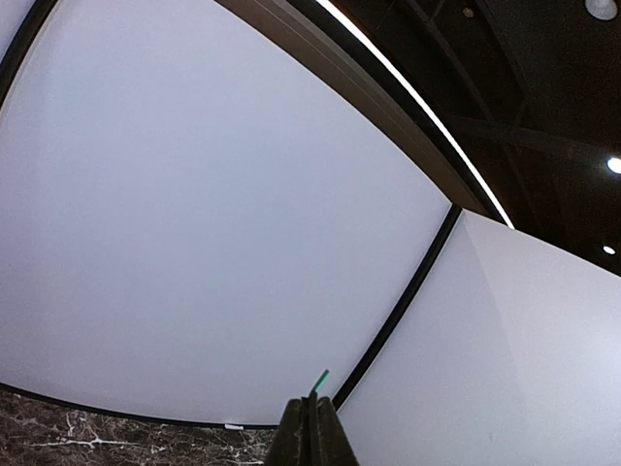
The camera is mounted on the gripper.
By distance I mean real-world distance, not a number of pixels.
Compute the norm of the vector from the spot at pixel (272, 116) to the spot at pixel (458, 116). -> About 2874 millimetres
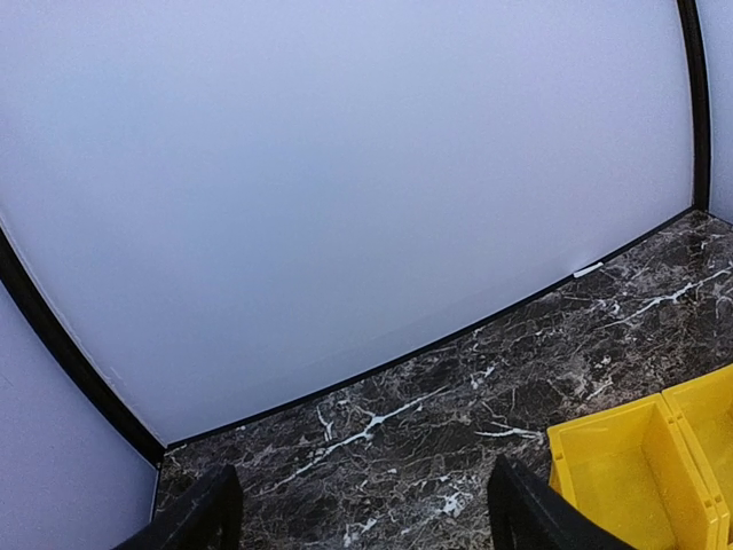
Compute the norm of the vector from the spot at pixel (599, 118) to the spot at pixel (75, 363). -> About 892 millimetres
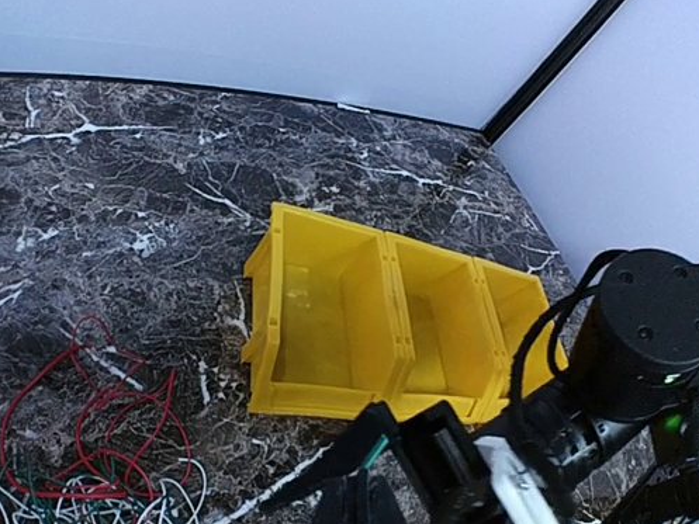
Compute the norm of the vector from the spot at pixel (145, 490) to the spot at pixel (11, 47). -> About 504 millimetres
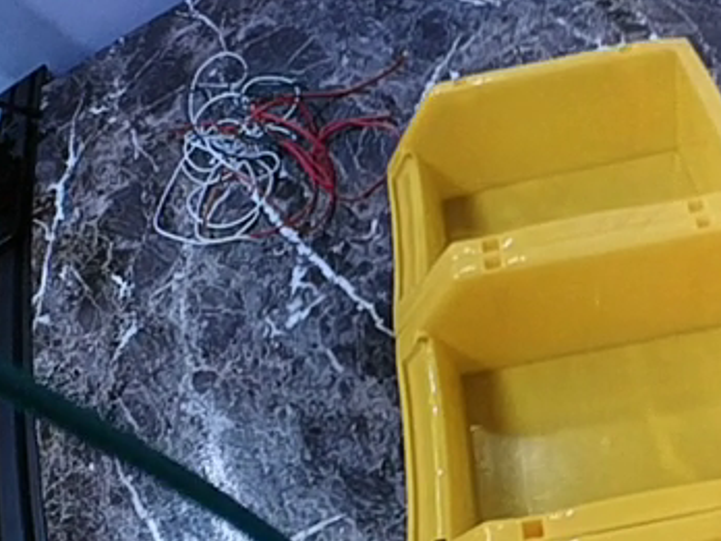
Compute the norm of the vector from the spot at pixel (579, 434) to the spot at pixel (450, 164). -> About 168 millimetres
